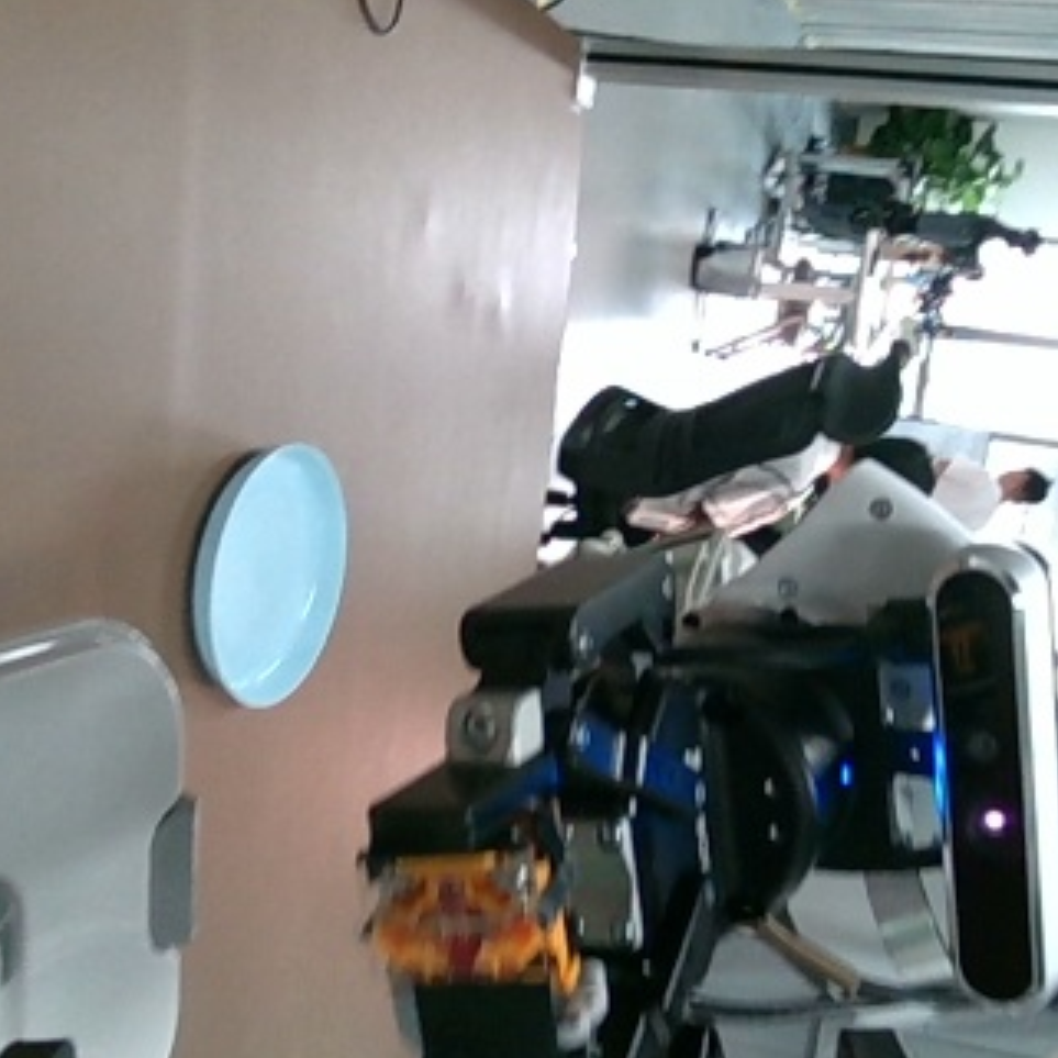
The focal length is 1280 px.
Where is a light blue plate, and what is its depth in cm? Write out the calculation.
Position in the image: (268, 565)
Edges: (268, 453), (268, 703)
Apparent size = 703 - 453 = 250 px
True size ~ 17.8 cm
Distance from the camera = focal length * true size / apparent size = 1280 * 17.8 / 250 = 91.1 cm
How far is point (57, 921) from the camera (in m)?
0.469
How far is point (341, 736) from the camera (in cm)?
107.2
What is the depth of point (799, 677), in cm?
34.3
